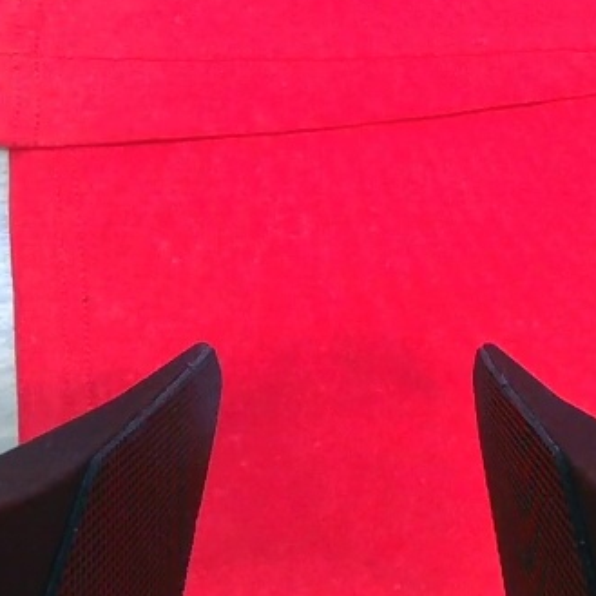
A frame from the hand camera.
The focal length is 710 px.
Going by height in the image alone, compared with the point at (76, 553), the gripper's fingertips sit higher.
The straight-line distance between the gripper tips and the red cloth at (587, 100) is 156 millimeters.
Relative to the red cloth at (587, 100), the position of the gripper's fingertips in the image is lower.
